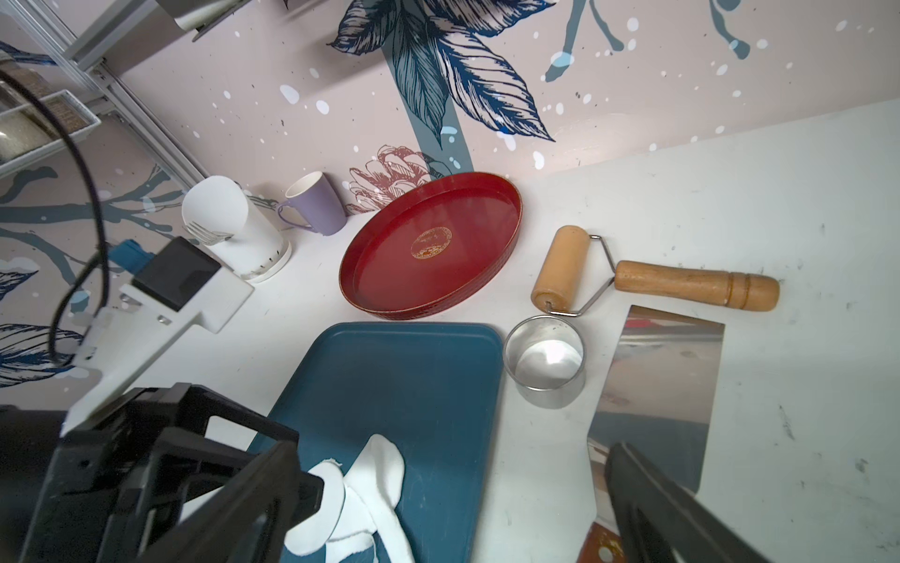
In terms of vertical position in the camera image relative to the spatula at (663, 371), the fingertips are further down.
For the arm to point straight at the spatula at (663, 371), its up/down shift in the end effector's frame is 9.2 cm down.
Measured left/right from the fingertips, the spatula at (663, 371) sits 17.2 cm to the right.
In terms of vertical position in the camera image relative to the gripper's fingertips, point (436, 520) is further down.
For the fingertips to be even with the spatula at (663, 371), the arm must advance 13.9 cm.
